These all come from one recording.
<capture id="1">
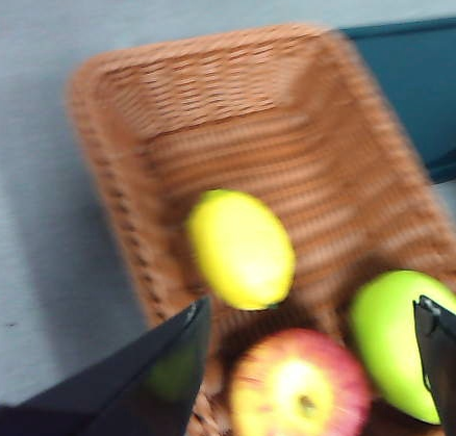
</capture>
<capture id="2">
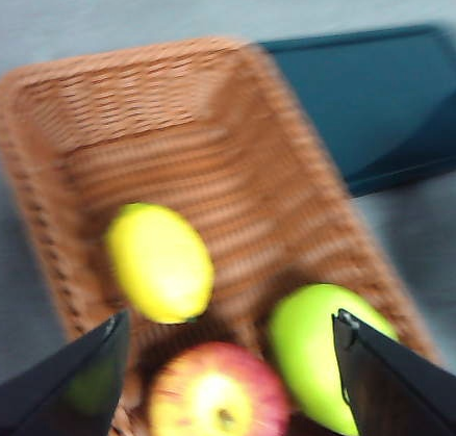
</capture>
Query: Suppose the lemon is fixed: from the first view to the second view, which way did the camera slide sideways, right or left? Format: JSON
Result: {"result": "right"}
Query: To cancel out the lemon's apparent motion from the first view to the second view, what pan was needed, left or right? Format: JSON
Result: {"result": "left"}
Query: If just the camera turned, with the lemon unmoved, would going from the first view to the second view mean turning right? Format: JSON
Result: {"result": "yes"}
